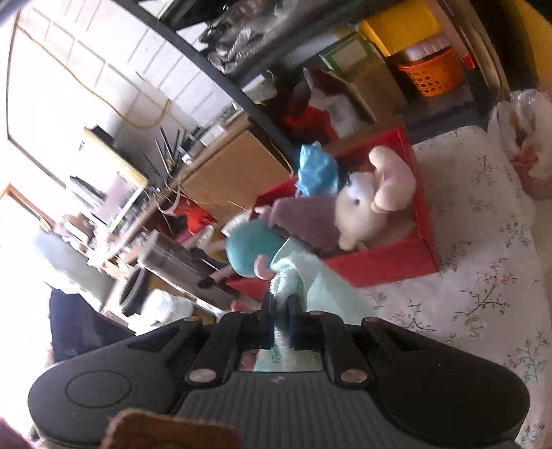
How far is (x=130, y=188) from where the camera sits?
1292mm

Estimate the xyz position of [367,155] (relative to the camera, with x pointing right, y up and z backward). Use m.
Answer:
(0.127, 0.118, -0.335)

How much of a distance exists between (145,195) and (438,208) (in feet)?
4.578

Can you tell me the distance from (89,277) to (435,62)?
3.892m

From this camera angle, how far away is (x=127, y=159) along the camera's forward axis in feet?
3.714

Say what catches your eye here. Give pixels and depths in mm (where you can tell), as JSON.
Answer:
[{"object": "box", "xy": [383, 264], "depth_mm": 243}, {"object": "cloth", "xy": [311, 276]}]

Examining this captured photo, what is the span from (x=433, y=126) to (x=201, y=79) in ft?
2.806

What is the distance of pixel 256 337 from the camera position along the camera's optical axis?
8.7 cm

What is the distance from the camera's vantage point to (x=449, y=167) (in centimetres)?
28.1

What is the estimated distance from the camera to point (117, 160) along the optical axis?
108.5 centimetres

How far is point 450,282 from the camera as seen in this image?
21.7cm

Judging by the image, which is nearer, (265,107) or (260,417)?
(260,417)

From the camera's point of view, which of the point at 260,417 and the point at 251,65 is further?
the point at 251,65

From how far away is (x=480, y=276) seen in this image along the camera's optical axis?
0.193 metres

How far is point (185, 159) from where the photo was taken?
2.924ft

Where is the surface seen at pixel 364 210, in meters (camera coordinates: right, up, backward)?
(0.083, 0.028, -0.236)

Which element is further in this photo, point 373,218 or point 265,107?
point 265,107

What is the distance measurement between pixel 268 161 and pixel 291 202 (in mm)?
461
